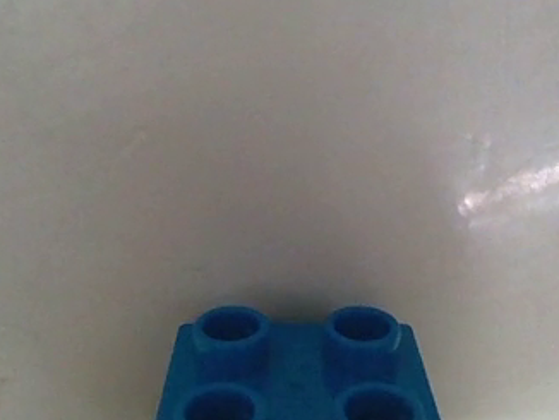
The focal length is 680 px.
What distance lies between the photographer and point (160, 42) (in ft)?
0.268

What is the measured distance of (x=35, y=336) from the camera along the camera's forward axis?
95mm

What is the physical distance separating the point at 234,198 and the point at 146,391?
3.3 centimetres

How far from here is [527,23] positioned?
0.271ft

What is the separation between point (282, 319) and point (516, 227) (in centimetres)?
3.5

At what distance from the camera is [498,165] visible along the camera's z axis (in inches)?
3.51

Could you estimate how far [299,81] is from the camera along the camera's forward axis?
0.084 metres

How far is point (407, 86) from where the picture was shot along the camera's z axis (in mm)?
85

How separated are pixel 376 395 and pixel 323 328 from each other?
0.013 metres

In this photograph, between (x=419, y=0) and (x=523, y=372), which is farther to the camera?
(x=523, y=372)

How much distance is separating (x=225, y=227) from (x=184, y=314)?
1.5 centimetres

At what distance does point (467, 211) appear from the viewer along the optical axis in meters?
0.091

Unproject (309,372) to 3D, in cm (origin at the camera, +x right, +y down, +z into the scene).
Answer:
(0.4, 2.0, 8.3)

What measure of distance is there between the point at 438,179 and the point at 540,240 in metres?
0.018

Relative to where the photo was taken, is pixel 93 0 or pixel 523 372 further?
pixel 523 372

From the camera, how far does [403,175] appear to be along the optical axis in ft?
0.292

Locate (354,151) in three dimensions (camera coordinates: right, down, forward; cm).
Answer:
(1.0, -0.8, 8.8)

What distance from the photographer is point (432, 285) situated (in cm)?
9.5

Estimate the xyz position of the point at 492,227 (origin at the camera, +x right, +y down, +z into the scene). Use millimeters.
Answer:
(29, 2, 92)

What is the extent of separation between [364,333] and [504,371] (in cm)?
2.8
